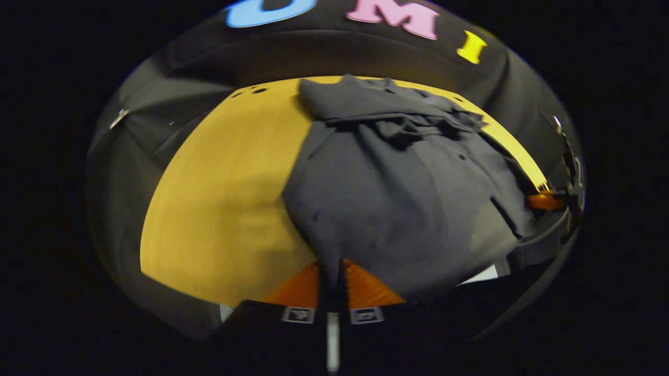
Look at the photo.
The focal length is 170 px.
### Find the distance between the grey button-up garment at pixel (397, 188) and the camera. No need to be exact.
18 cm

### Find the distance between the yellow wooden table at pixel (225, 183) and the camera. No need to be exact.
20 cm

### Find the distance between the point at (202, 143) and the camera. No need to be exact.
26 cm

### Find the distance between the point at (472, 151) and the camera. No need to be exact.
22 cm

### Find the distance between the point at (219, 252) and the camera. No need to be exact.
14 cm

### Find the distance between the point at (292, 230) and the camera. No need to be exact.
16 cm

